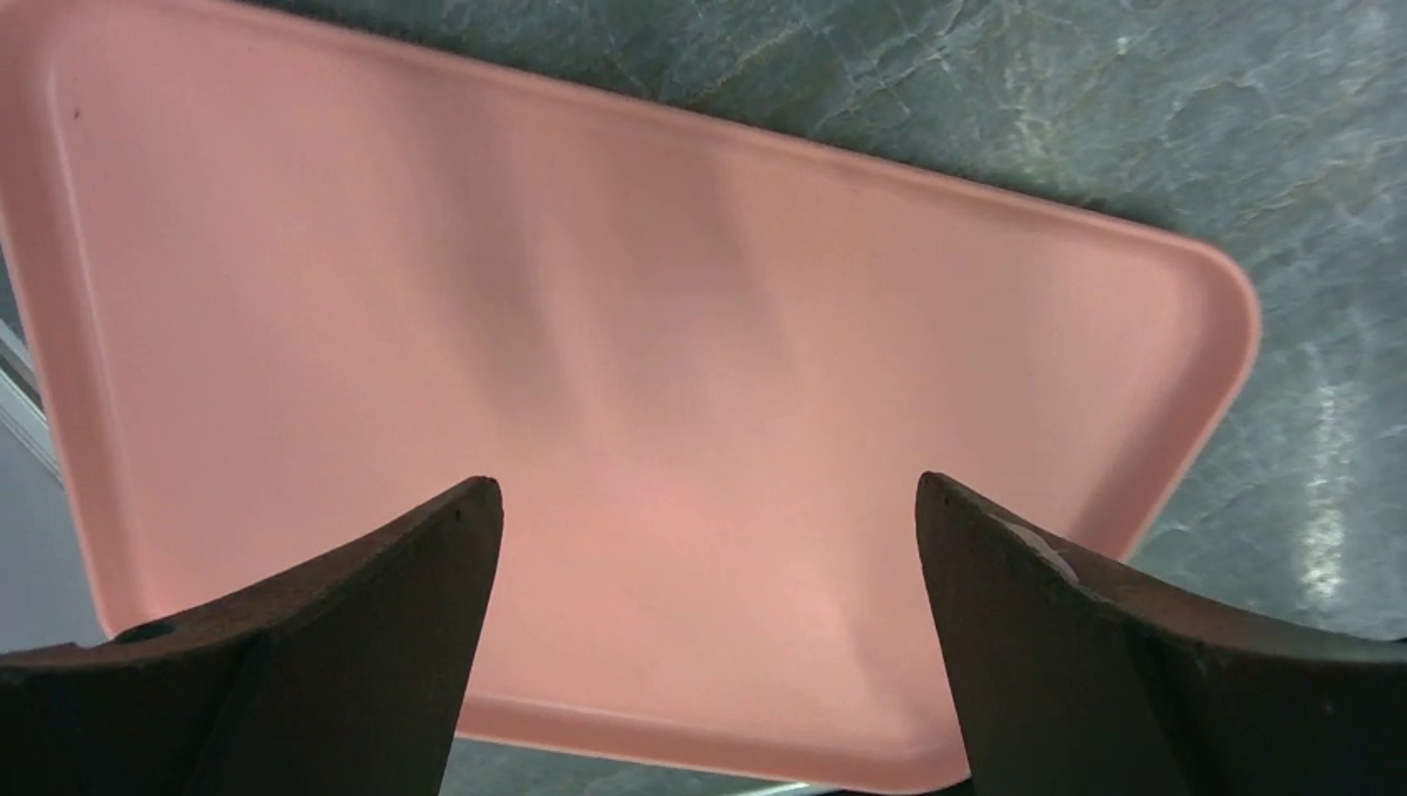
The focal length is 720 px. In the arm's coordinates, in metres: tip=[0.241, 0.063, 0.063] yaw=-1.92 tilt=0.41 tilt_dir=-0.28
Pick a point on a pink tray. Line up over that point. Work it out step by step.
Pink tray: pixel (664, 332)
Spot straight below the gripper: (712, 376)
Gap right in the picture: about -0.012 m
Gap up in the picture: about 0.014 m
Picture right, in the arm's axes = (cos(yaw), sin(yaw)) = (cos(-1.92), sin(-1.92)) = (-0.342, -0.940)
Picture up, in the arm's axes = (-sin(yaw), cos(yaw)) = (0.940, -0.342)
Move = gap right * picture right + gap up * picture up = -0.012 * (-0.342, -0.940) + 0.014 * (0.940, -0.342) = (0.017, 0.006) m
Goal = tip + move = (0.241, 0.063) + (0.017, 0.006) = (0.258, 0.069) m
Distance to move = sqrt(0.017^2 + 0.006^2) = 0.018 m
Lined up before the move (within 0.02 m)? 0.018 < 0.02, so yes
